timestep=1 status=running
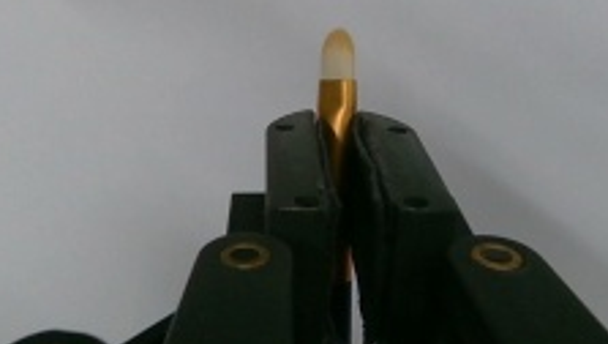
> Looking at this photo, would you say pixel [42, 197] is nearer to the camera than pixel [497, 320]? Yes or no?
no
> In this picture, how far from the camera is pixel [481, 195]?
0.17 metres
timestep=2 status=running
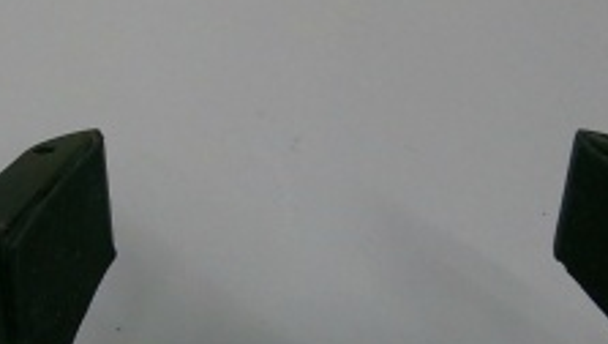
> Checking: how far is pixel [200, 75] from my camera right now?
0.18 metres
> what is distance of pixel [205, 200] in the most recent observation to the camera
0.15 metres
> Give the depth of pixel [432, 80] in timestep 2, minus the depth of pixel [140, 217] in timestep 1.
0.03 metres
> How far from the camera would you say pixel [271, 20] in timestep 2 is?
0.21 metres
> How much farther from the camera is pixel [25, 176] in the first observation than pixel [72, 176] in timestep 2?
0.09 metres
